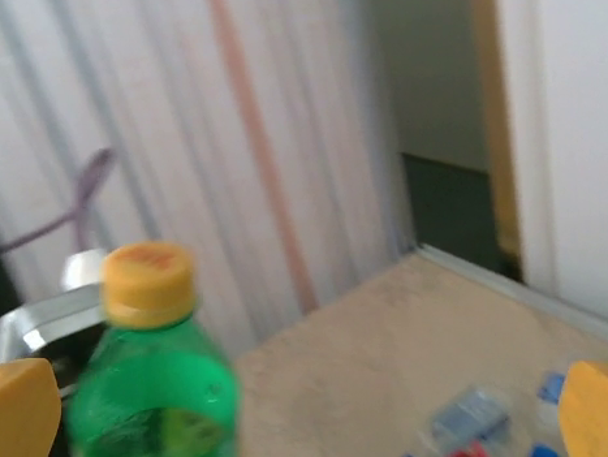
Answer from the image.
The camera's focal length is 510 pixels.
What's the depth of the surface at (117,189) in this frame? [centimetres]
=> 79.7 cm
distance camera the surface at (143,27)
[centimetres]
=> 75.1 cm
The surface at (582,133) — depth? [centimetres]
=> 73.2 cm
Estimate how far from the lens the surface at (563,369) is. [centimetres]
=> 70.7 cm
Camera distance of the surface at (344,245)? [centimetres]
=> 105.2 cm
